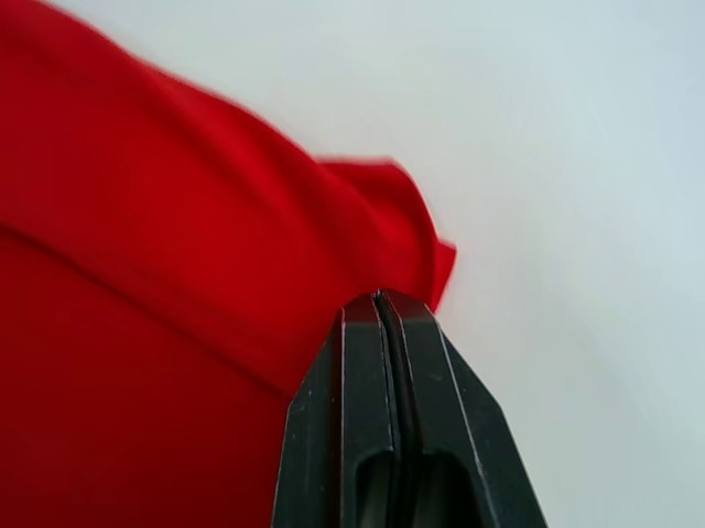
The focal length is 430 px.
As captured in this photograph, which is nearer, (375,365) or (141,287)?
(375,365)

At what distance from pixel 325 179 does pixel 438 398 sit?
0.063 metres

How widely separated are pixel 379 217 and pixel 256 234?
0.031 m

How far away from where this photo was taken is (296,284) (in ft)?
0.339

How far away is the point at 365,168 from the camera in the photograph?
11.0 cm

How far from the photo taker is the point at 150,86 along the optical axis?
112mm

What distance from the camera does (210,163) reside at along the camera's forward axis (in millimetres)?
109

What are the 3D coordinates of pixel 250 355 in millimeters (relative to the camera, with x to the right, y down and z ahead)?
(-23, 21, 95)

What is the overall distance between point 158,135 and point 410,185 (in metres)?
0.067

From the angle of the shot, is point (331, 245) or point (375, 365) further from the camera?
point (331, 245)

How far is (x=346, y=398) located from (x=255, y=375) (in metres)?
0.040

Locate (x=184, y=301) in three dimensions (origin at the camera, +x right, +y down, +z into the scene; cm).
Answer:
(-3.7, 0.9, 9.5)

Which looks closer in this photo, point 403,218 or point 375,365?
point 375,365

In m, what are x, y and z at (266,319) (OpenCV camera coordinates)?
(-0.020, 0.013, 0.098)

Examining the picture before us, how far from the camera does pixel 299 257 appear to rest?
0.105m

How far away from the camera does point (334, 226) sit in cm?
10.5

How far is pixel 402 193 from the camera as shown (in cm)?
10.9

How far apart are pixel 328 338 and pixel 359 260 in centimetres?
3.1

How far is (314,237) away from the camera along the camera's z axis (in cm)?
10.6

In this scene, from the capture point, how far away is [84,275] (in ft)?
0.318

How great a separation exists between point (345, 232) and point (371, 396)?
0.050 m
